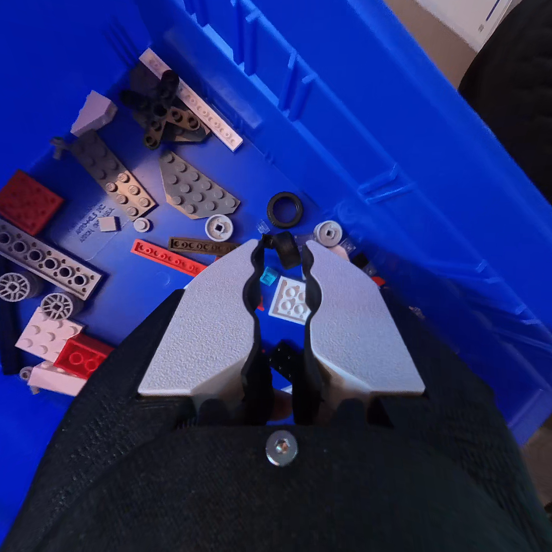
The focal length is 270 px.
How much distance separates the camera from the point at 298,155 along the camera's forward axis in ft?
0.399

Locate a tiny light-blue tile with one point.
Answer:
(269, 277)

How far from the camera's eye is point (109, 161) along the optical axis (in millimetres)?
139

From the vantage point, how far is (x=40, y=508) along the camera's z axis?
49 millimetres

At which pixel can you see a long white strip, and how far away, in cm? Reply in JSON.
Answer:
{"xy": [200, 107], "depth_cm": 14.1}

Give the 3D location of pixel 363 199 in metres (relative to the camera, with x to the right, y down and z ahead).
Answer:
(0.038, -0.034, 0.112)

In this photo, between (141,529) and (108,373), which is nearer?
(141,529)

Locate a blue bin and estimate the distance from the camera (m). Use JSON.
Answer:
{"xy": [362, 110], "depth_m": 0.076}

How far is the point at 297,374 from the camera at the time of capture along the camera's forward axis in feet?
0.541

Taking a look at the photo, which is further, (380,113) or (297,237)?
(297,237)

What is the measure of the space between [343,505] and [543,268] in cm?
8.4

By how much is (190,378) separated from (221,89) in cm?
12.7

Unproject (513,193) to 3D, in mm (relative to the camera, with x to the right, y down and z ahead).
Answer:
(59, -21, 64)

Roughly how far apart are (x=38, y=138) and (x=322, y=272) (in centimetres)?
15.2

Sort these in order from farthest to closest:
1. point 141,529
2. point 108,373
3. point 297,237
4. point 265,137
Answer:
1. point 297,237
2. point 265,137
3. point 108,373
4. point 141,529

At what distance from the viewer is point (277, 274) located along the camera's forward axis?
160 mm

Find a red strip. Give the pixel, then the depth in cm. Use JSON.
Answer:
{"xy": [169, 257], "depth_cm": 15.0}

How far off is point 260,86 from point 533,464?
170.0 cm

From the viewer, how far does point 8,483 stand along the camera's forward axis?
0.123 metres

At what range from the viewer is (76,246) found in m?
0.149

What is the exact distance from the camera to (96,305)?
15.4cm

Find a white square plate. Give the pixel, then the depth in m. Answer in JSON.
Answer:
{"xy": [290, 300], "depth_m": 0.160}

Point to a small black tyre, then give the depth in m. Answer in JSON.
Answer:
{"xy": [288, 250], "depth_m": 0.139}
